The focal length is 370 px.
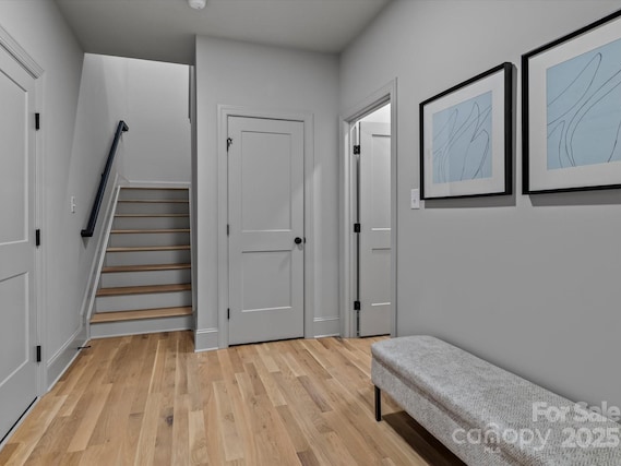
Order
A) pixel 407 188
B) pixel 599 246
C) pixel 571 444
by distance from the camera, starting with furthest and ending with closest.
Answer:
pixel 407 188, pixel 599 246, pixel 571 444

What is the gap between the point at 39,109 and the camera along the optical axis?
87.6 inches

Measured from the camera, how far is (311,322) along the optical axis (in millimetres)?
3411

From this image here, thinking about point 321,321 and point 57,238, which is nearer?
point 57,238

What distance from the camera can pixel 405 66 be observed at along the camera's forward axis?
249 cm

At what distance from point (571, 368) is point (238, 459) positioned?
1.44 m

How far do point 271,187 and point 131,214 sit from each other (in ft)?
7.83

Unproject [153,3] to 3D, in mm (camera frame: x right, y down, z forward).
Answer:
(-1120, -1630, 2589)

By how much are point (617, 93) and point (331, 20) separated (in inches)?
84.9

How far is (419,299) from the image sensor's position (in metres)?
2.36

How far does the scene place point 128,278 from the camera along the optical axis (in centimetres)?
380

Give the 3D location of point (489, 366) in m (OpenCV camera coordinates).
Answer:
(0.82, 0.61, 1.73)

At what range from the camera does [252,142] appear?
10.6 feet

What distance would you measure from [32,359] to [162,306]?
1.55m

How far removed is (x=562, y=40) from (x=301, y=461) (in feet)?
6.71

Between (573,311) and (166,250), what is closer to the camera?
(573,311)

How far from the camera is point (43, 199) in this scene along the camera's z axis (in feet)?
7.37

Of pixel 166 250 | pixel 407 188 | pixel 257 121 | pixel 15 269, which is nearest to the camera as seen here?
pixel 15 269

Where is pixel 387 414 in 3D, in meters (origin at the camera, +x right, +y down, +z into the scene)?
(0.43, 1.02, 2.10)

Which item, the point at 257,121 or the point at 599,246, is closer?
the point at 599,246

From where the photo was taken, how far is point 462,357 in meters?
1.82

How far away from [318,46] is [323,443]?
3064mm

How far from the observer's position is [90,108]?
3.66 meters
